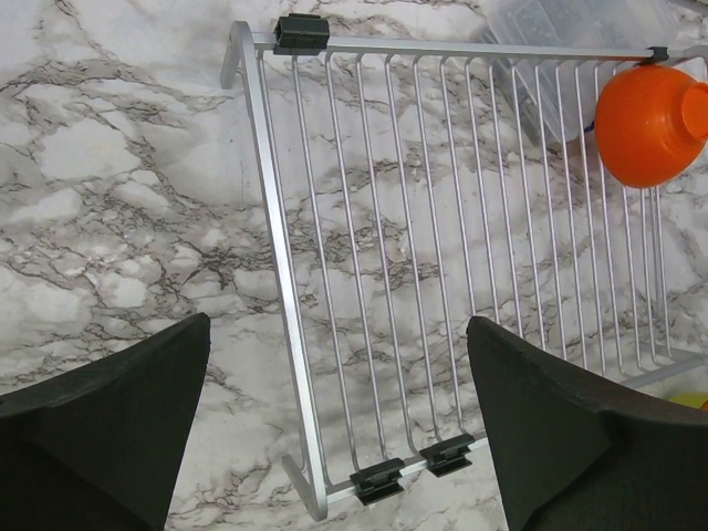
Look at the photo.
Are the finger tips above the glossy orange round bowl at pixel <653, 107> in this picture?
no

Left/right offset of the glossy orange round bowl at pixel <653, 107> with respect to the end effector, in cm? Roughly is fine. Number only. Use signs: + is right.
26

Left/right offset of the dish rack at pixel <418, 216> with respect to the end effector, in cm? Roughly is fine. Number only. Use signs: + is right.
6

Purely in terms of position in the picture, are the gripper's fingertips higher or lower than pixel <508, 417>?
higher

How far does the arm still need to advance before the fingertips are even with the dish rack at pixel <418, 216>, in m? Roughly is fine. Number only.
0.20

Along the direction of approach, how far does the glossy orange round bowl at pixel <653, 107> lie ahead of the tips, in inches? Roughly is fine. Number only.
10

